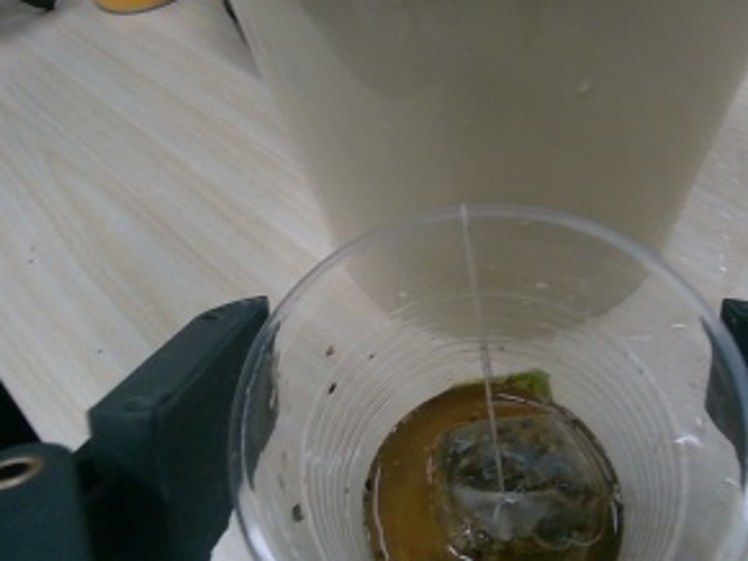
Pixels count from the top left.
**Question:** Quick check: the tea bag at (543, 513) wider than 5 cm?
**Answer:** no

